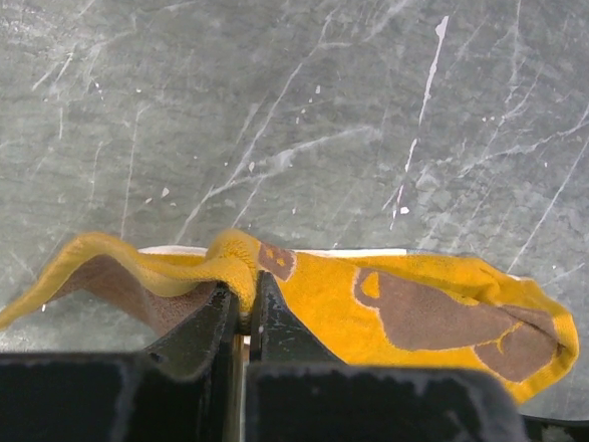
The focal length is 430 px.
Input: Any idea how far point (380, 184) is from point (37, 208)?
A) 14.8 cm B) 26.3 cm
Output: B
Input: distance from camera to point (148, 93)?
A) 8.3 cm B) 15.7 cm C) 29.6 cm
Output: C
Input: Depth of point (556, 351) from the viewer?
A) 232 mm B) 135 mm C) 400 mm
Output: C
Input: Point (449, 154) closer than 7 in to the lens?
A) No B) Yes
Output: A
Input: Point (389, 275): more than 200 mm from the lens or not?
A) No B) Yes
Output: B
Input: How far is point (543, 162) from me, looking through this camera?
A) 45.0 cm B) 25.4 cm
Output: A
